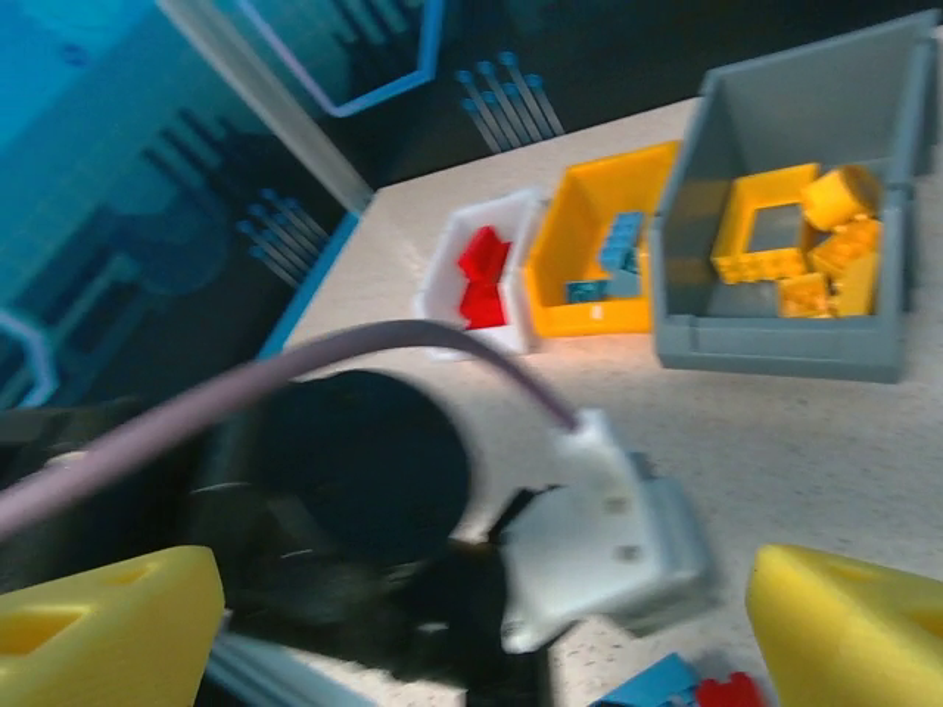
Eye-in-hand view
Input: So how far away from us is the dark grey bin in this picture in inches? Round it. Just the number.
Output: 18
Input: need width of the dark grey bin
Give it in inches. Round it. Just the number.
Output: 6
